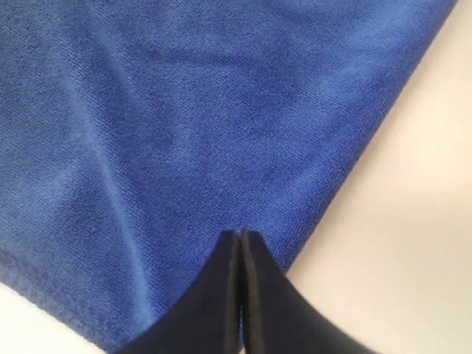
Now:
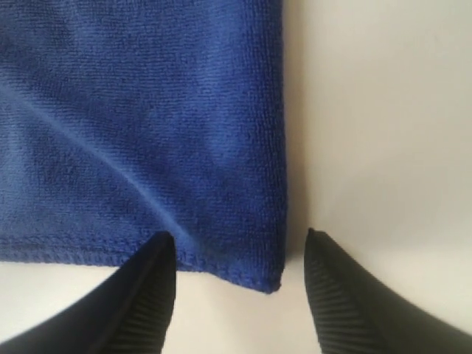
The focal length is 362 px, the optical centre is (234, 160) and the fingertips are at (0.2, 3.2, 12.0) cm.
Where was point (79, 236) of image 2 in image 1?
[55, 282]
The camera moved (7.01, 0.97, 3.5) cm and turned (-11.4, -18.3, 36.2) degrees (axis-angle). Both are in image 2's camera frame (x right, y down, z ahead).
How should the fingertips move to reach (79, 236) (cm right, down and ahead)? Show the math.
Match in image 1: (55, 282)
Lens distortion: small
Without the rotation = (55, 282) rotated by (11.4, 18.3, -36.2) degrees = (253, 242)
Disparity in x = 253 - 79 = 174 px
Pixels from centre = 253 - 234 = 19 px
Depth = (focal length * move right - pixels from centre * move ahead) / disparity = (362 * 7.01 - 19 * 3.5) / 174 = (2537.62 - 66.5) / 174 = 2471.12 / 174 = 14.2 cm
Right of the camera = (x - centre x) * depth / focal length = (79 - 234) * 14.2 / 362 = -6.1 cm
Down from the camera = (y - centre y) * depth / focal length = (236 - 160) * 14.2 / 362 = 3.0 cm
From the fingertips = (right, down, depth) - fingertips = (-6.1, 3.0, 14.2) - (0.2, 3.2, 12.0) = (-6.3, -0.2, 2.2) cm
Would closing now pinch that exact spot? no
